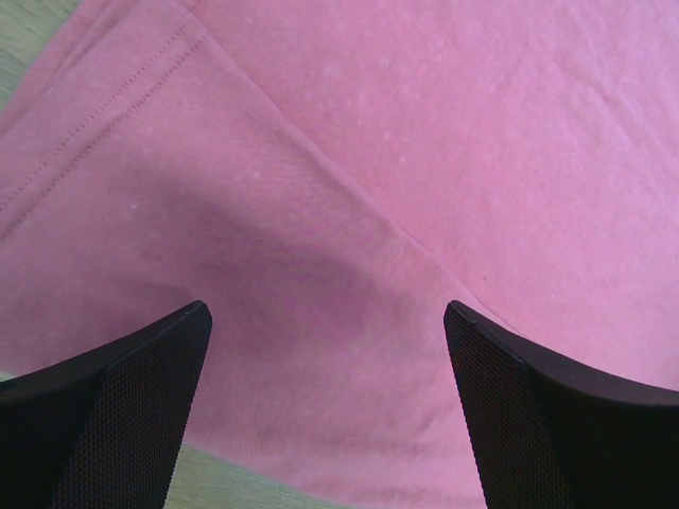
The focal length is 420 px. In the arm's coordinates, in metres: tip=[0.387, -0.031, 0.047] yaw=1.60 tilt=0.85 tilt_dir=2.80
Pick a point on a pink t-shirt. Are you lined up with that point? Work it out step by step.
Pink t-shirt: at (326, 170)
Where the gripper would land if it went straight down: (299, 297)
Error right in the picture ~ 0.012 m
Error up in the picture ~ 0.053 m
Picture right, in the arm's axes = (cos(yaw), sin(yaw)) = (cos(1.60), sin(1.60)) = (-0.029, 1.000)
Picture up, in the arm's axes = (-sin(yaw), cos(yaw)) = (-1.000, -0.029)
Move = error right * picture right + error up * picture up = 0.012 * (-0.029, 1.000) + 0.053 * (-1.000, -0.029) = (-0.053, 0.010) m
Target = tip + move = (0.387, -0.031) + (-0.053, 0.010) = (0.334, -0.021) m
Length of the move = sqrt((-0.053)**2 + 0.010**2) = 0.054 m
Lined up (within 0.02 m)? 0.054 >= 0.02, so no
